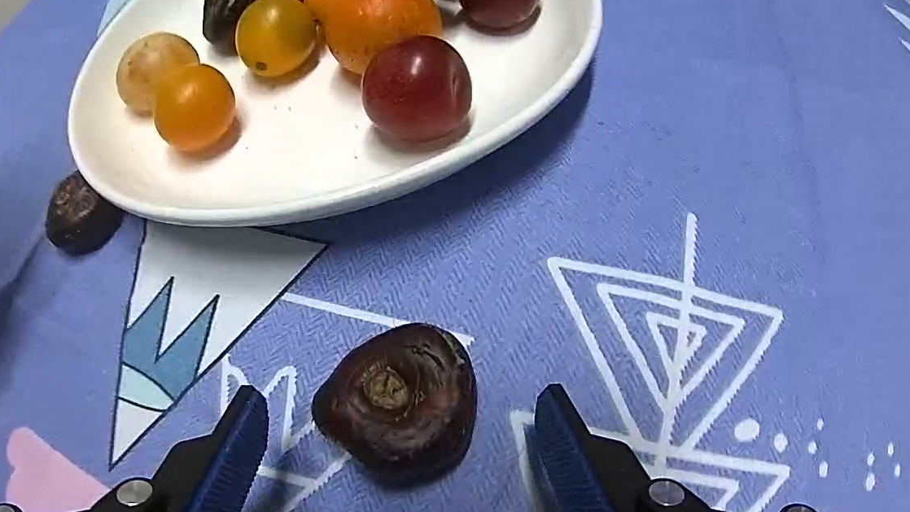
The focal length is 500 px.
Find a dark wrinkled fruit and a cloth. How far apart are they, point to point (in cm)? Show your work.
Dark wrinkled fruit: pixel (398, 403), depth ≈ 12.2 cm
Cloth: pixel (759, 249), depth ≈ 14.7 cm
Offset in the image plane ≈ 13.5 cm
Depth offset = 14.7 − 12.2 = 2.5 cm
Distance = √(offset in the image plane² + depth offset²) = √(13.5² + 2.5²) = 13.7 cm
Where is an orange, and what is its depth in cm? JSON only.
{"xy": [375, 14], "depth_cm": 17.2}
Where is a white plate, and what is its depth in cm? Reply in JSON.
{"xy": [308, 153], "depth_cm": 18.9}
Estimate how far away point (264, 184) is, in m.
0.184
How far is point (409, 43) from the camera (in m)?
0.157
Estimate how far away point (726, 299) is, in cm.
14.2
